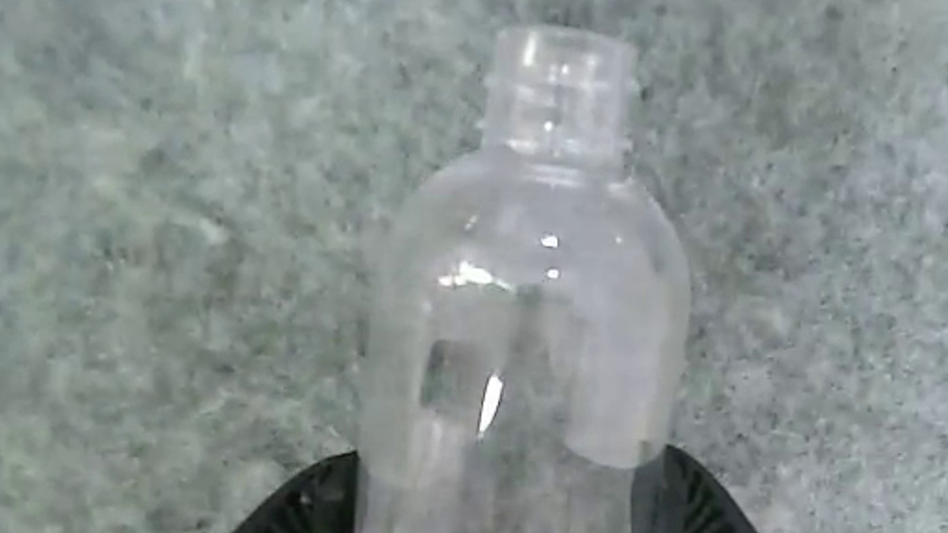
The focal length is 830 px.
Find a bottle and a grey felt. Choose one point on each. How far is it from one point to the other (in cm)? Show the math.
Bottle: at (532, 309), depth ~ 12.0 cm
Grey felt: at (186, 97), depth ~ 11.5 cm
Offset across the image ~ 5.5 cm
Depth offset = 12.0 - 11.5 = 0.5 cm
Distance = sqrt(offset across the image**2 + depth offset**2) = sqrt(5.5**2 + 0.5**2) = 5.5 cm
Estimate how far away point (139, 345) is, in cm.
12.0
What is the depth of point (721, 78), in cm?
13.1
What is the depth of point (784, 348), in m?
0.144
